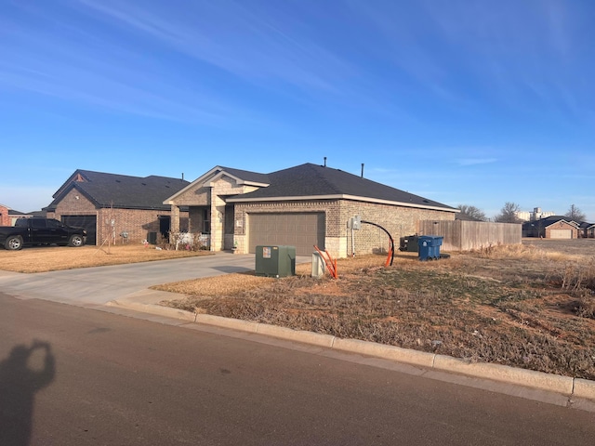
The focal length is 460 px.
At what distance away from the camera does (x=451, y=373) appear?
5840mm

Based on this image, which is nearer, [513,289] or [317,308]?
[317,308]

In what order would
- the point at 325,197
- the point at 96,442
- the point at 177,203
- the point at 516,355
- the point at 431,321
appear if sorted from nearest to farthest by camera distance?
the point at 96,442 < the point at 516,355 < the point at 431,321 < the point at 325,197 < the point at 177,203

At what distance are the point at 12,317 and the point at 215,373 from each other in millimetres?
5662

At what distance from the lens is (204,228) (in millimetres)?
29094

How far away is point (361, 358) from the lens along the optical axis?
6.47 m

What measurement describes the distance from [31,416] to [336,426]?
2.84 m

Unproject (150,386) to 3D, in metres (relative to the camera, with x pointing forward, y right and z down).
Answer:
(5.21, -1.66, 1.84)

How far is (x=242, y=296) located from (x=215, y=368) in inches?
184

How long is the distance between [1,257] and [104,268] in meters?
7.96

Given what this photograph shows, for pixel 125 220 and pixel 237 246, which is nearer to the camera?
pixel 237 246

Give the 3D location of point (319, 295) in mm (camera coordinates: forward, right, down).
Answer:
(10688, 506, 1668)

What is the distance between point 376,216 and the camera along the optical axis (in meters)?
23.4

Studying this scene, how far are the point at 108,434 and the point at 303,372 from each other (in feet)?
8.22

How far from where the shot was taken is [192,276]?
14.7 meters

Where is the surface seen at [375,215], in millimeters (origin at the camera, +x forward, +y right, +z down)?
(23234, 3908, -398)

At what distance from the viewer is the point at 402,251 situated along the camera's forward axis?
25.1m

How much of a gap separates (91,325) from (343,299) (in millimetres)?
5008

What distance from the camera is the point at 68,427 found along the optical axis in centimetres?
410

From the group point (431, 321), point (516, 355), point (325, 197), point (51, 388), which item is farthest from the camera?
point (325, 197)

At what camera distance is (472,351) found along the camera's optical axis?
620cm

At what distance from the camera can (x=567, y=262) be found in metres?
19.0

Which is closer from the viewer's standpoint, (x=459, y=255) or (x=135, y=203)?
(x=459, y=255)
